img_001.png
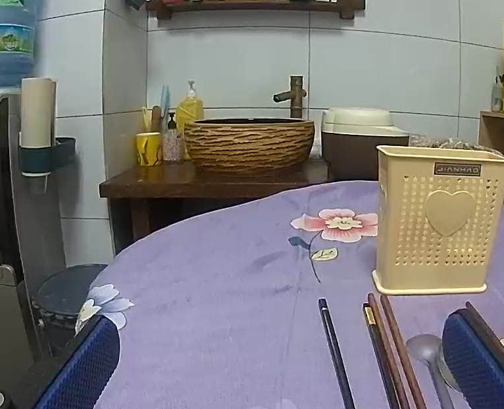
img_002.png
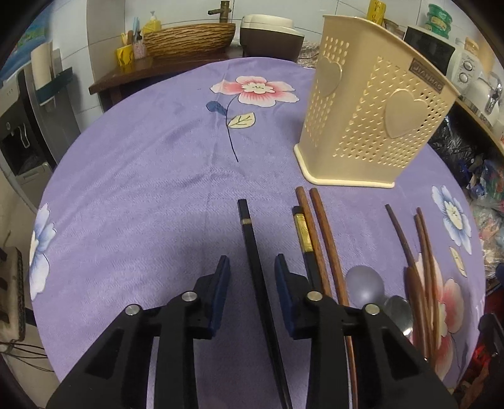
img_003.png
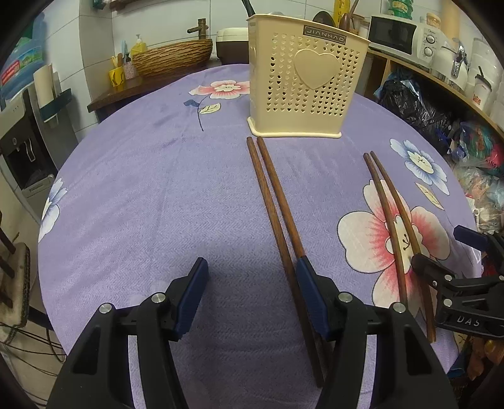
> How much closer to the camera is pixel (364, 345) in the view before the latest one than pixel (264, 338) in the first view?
29.0 cm
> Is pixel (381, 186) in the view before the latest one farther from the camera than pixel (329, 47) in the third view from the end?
nope
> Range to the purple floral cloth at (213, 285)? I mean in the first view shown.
approximately 44.2 cm
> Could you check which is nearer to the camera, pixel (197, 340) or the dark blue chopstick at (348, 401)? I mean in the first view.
the dark blue chopstick at (348, 401)
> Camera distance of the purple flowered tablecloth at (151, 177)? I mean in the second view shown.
approximately 16.2 cm
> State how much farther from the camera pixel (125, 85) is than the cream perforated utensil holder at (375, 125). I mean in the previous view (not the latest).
approximately 37.6 cm
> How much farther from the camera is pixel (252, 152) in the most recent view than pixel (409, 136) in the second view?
7.3 cm
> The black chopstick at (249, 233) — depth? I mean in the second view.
approximately 13.9 cm
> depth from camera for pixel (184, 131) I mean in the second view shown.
approximately 20.5 cm
